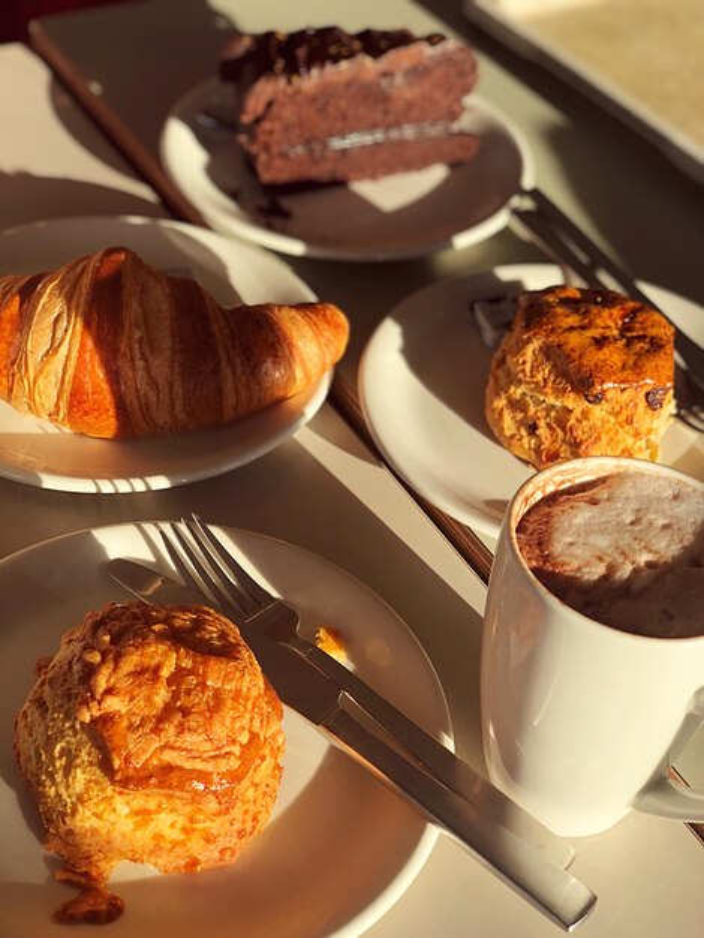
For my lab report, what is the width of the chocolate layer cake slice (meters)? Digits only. 0.068
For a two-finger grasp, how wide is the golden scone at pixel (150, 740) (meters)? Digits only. 0.076
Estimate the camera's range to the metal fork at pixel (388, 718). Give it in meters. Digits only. 0.530
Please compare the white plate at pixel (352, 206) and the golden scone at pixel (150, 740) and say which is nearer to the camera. golden scone
